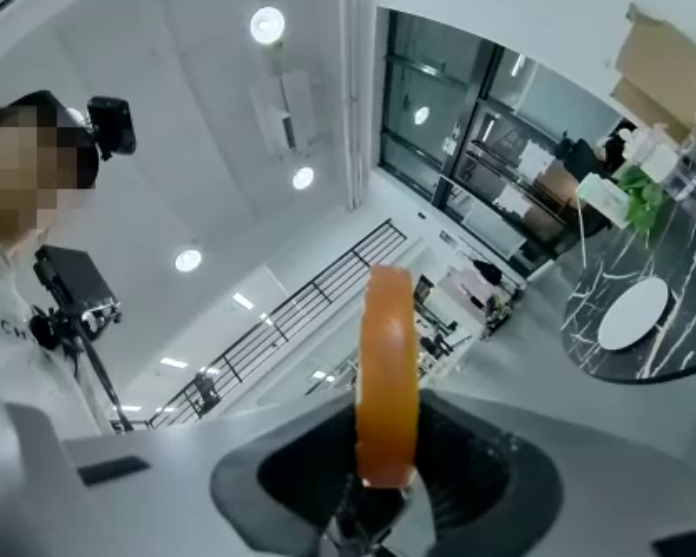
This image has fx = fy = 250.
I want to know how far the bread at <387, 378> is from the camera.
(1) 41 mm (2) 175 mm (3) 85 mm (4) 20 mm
(3)
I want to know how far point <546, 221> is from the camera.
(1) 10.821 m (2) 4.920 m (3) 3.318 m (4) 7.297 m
(3)
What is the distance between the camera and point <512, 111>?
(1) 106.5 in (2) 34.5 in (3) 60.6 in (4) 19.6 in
(1)
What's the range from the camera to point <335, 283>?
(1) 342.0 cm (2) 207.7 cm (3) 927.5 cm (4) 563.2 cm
(4)
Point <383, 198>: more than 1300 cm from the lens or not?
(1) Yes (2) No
(2)
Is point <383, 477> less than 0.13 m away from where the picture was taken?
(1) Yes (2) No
(1)
